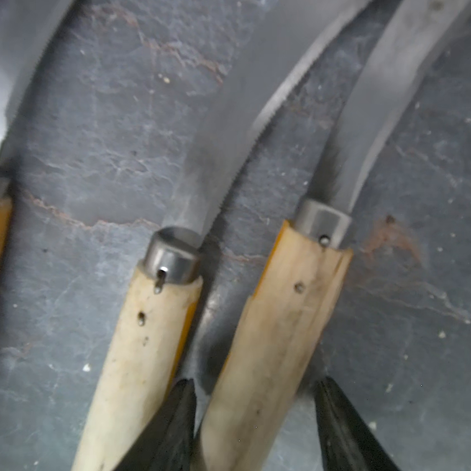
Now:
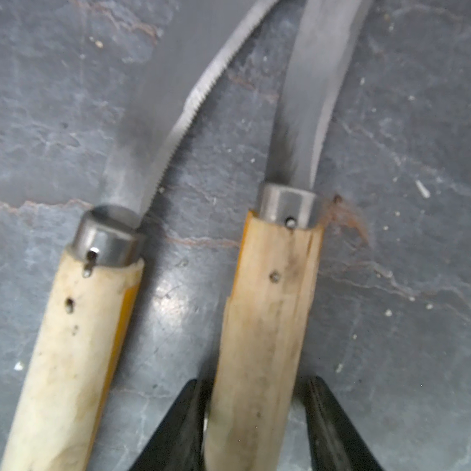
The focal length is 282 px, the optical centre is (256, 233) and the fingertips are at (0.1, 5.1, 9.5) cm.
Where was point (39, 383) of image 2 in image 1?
[113, 387]
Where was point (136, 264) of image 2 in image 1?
[197, 281]
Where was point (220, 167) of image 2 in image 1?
[274, 189]
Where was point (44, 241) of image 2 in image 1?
[113, 256]
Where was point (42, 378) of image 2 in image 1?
[115, 383]
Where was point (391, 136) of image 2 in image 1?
[447, 159]
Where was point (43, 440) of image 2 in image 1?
[114, 438]
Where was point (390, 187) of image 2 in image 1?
[444, 209]
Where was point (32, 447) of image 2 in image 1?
[105, 444]
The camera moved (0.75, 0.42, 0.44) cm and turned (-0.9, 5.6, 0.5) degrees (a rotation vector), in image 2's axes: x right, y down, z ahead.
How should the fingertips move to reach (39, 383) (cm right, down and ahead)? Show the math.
Match in image 1: (113, 387)
Lens distortion: small
Without the rotation = (113, 387) rotated by (0.9, -5.6, -0.5) degrees = (79, 391)
Disparity in x = 79 - 39 = 40 px
Pixels from centre = 79 - 256 = -177 px
Depth = (focal length * move right - pixels from centre * move ahead) / disparity = (282 * 0.75 - (-177) * 0.44) / 40 = (211.5 - (-77.88)) / 40 = 289.38 / 40 = 7.2 cm
Right of the camera ≈ -5.6 cm
Down from the camera ≈ 3.6 cm
From the fingertips = (right, down, depth) - fingertips = (-5.6, 3.6, 7.2) - (0.1, 5.1, 9.5) = (-5.7, -1.5, -2.3) cm
Between the fingers? no
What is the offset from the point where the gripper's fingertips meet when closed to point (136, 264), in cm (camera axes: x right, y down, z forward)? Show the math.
Match in image 1: (197, 281)
Lens distortion: small
Without the rotation = (197, 281) rotated by (0.9, -5.6, -0.5) degrees = (168, 278)
Disparity in x = 168 - 136 = 32 px
Pixels from centre = 168 - 256 = -88 px
Depth = (focal length * move right - pixels from centre * move ahead) / disparity = (282 * 0.75 - (-88) * 0.44) / 32 = (211.5 - (-38.72)) / 32 = 250.22 / 32 = 7.8 cm
Right of the camera = (x - centre x) * depth / focal length = (136 - 256) * 7.8 / 282 = -3.3 cm
Down from the camera = (y - centre y) * depth / focal length = (264 - 233) * 7.8 / 282 = 0.9 cm
From the fingertips = (right, down, depth) - fingertips = (-3.3, 0.9, 7.8) - (0.1, 5.1, 9.5) = (-3.4, -4.2, -1.7) cm
Between the fingers? no
